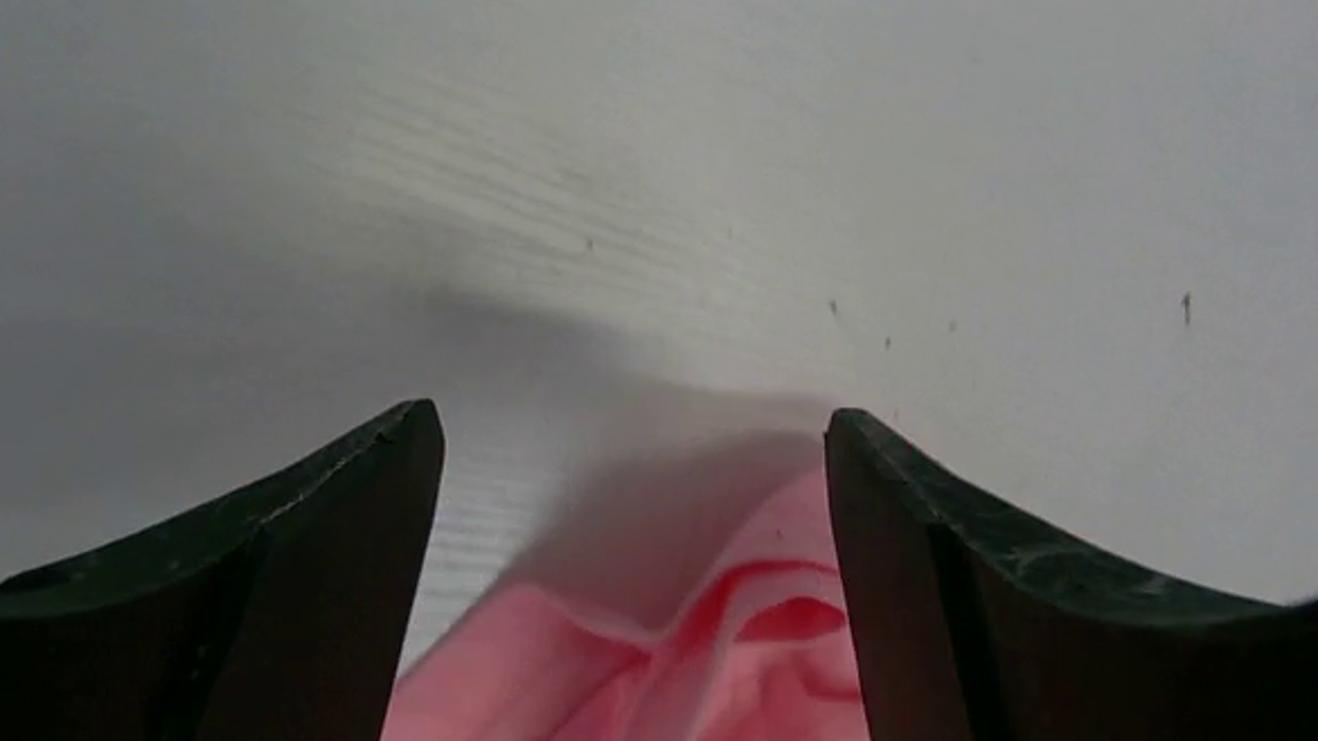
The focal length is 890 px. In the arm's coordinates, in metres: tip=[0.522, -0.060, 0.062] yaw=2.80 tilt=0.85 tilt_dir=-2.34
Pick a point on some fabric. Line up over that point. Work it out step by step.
Fabric: pixel (571, 728)
Spot straight below the gripper: (552, 382)
Gap right in the image ≈ 0.004 m
Gap up in the image ≈ -0.081 m
Image right, in the arm's axes = (cos(yaw), sin(yaw)) = (cos(2.80), sin(2.80)) = (-0.942, 0.335)
Image up, in the arm's axes = (-sin(yaw), cos(yaw)) = (-0.335, -0.942)
Move = gap right × image right + gap up × image up = 0.004 × (-0.942, 0.335) + (-0.081) × (-0.335, -0.942) = (0.023, 0.078) m
New position = tip + move = (0.522, -0.060) + (0.023, 0.078) = (0.545, 0.018) m
Length of the move = √(0.023² + 0.078²) = 0.081 m
Lined up before moving (within 0.02 m)? 0.081 ≥ 0.02, so no
